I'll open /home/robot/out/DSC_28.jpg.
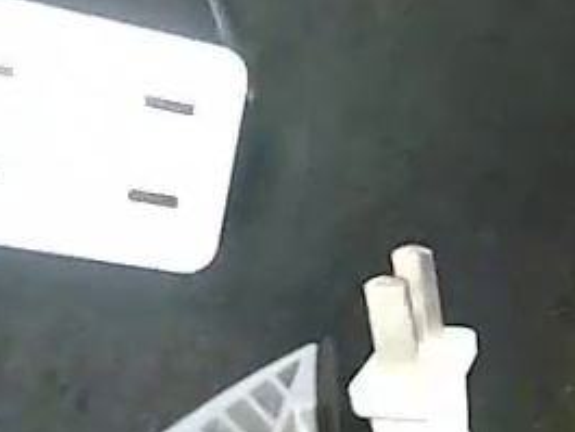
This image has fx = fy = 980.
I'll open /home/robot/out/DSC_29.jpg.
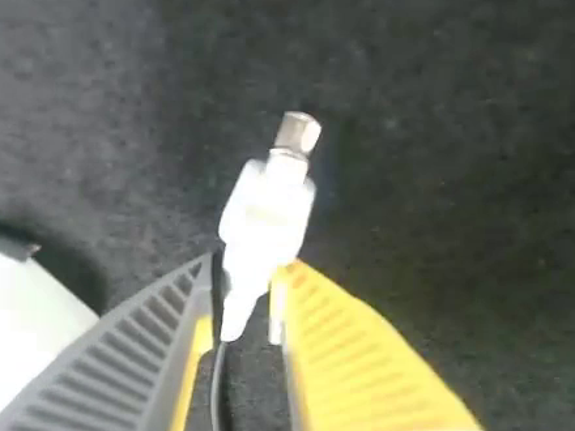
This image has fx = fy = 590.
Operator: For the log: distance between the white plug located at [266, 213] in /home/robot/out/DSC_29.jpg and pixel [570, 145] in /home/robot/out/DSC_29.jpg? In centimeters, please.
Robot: 6
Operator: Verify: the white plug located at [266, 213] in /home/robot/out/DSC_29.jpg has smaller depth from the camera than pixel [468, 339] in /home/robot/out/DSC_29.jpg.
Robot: Yes.
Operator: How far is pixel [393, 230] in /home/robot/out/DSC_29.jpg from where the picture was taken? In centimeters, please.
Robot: 13
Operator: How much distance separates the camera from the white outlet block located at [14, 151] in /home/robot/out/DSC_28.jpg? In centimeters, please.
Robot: 12
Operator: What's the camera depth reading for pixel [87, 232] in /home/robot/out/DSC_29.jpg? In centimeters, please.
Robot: 12
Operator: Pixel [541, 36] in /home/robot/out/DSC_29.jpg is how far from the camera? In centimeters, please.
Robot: 10
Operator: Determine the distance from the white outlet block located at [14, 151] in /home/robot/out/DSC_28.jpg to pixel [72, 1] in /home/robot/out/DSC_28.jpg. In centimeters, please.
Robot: 3
